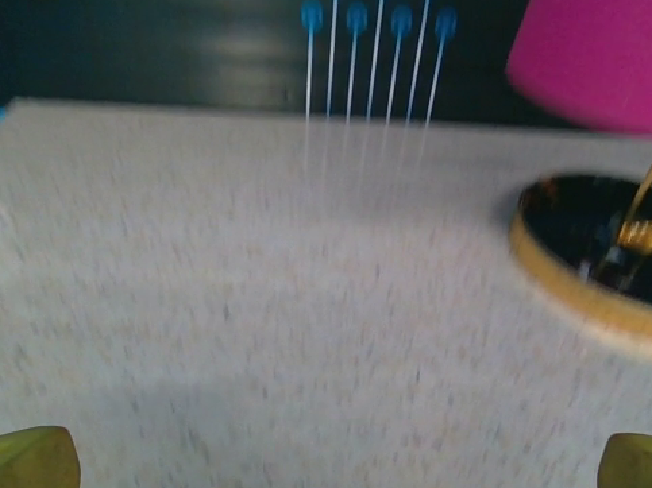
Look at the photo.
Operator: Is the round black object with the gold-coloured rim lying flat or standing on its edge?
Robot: The round black object is lying flat.
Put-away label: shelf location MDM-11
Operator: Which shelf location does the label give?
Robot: The label gives shelf location MDM-11.
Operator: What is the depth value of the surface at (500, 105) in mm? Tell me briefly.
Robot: I'd say 485 millimeters.
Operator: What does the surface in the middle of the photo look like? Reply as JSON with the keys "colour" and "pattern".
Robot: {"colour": "light grey", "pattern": "speckled"}
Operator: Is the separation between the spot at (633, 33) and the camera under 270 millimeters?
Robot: yes
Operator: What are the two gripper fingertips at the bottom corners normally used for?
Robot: Gripping and picking up objects
